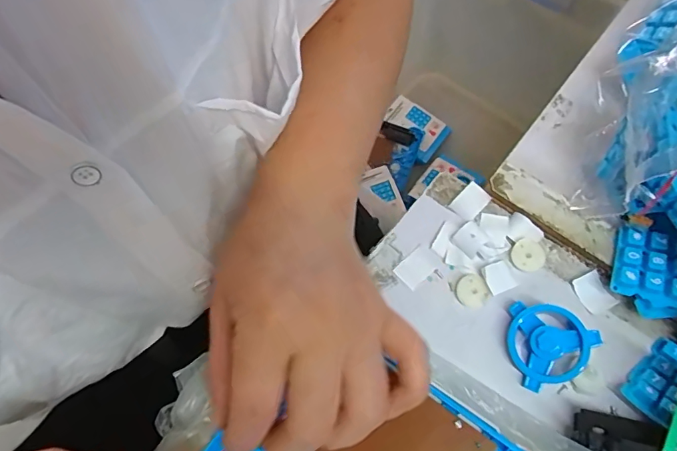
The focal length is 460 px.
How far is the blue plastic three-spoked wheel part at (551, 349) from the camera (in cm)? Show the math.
Edge pixels: (505, 342), (602, 342)
True size ≈ 6.2 cm
Size in pixels = 602 - 505 = 97 px
Distance = focal length · true size / size in pixels = 460 · 6.2 / 97 = 29.4 cm
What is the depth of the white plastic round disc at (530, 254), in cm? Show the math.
Edge pixels: (509, 254), (546, 254)
True size ≈ 2.6 cm
Size in pixels = 546 - 509 = 37 px
Distance = focal length · true size / size in pixels = 460 · 2.6 / 37 = 32.3 cm
